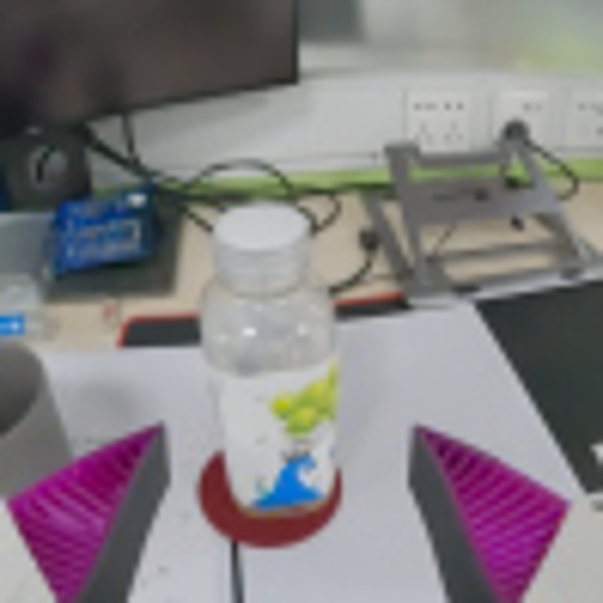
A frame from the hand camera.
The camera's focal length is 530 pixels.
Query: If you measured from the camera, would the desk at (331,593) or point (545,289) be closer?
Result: desk at (331,593)
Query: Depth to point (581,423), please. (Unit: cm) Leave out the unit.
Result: 34.3
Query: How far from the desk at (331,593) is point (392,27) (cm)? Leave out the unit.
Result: 57.5
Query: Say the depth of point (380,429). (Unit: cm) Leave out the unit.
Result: 35.7
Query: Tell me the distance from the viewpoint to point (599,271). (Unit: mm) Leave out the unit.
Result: 479
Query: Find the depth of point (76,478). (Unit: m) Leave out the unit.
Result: 0.115
